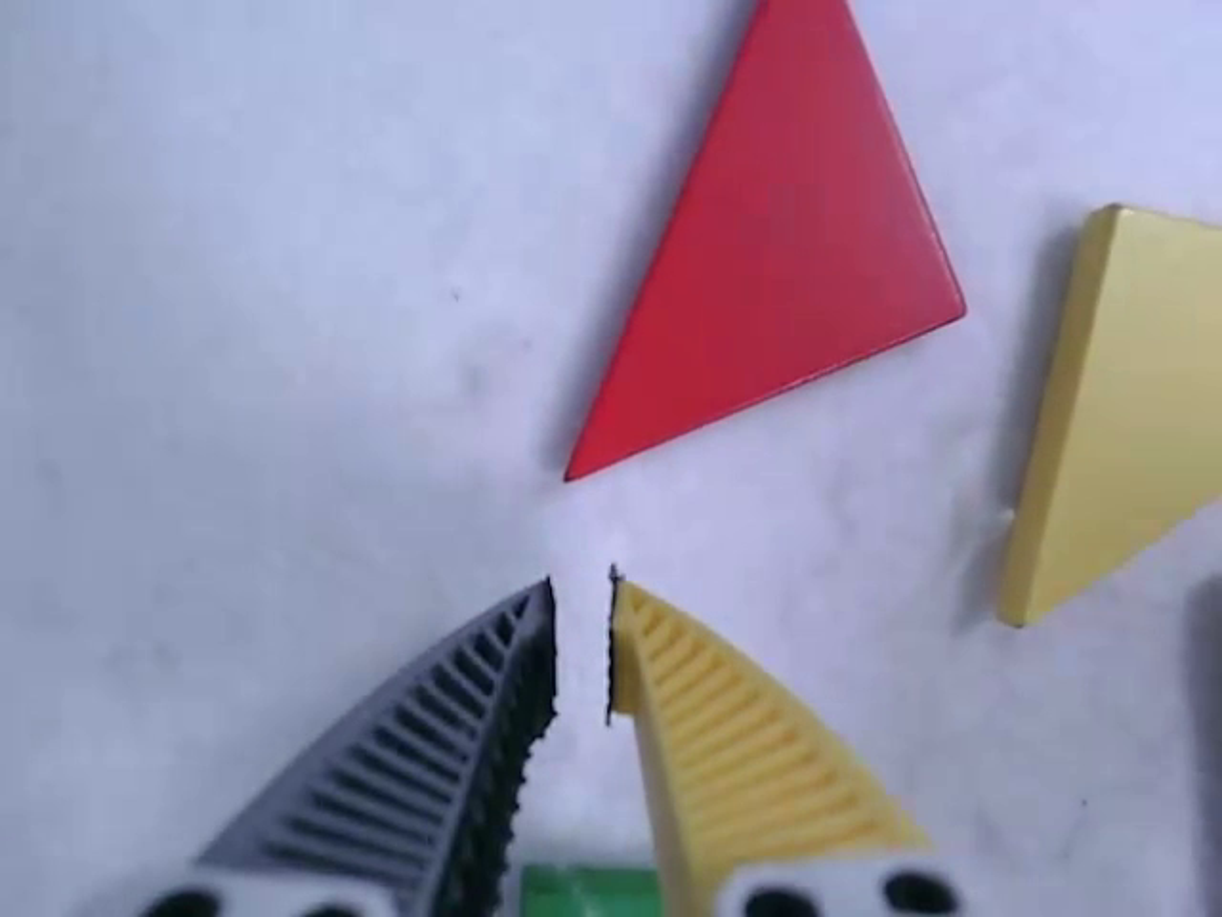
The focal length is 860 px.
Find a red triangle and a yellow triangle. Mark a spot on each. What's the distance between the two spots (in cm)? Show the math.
Red triangle: pixel (799, 262), depth ≈ 13.0 cm
Yellow triangle: pixel (1127, 457), depth ≈ 13.2 cm
Offset across the image ≈ 5.9 cm
Depth offset = 13.2 − 13.0 = 0.2 cm
Distance = √(offset across the image² + depth offset²) = √(5.9² + 0.2²) = 5.9 cm
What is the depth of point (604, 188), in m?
0.14
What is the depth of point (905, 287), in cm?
13.1
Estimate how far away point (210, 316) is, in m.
0.13
